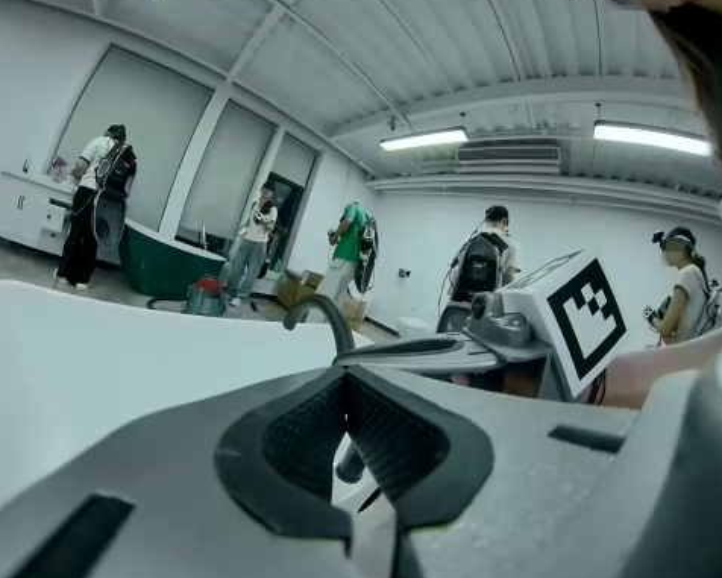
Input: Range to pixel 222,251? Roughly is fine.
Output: 3.0 m.
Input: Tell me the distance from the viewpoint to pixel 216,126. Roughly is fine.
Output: 2.3 m.
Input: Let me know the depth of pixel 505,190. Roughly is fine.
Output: 2.9 m.
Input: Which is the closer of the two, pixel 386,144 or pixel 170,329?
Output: Pixel 170,329.
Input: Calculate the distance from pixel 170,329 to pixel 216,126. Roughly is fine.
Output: 3.1 m.
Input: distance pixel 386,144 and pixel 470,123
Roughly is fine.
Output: 1.1 m.
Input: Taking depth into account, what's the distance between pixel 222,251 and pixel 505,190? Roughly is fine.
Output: 4.3 m.
